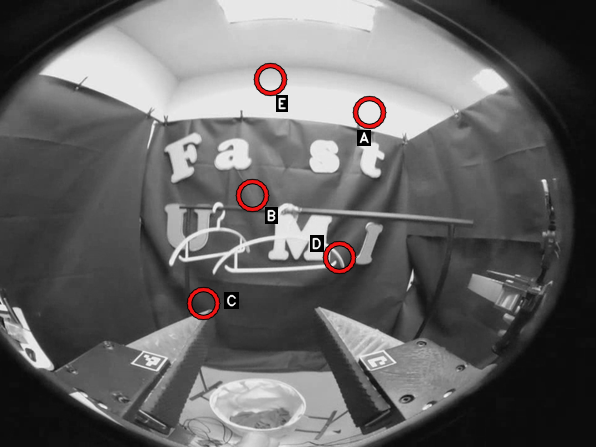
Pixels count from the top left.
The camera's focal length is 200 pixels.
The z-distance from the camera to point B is 98.5 cm.
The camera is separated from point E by 147.3 cm.
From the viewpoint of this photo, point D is 97.5 cm away.
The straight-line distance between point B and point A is 129.2 cm.
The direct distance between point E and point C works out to 221.9 cm.
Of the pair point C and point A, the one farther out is point A.
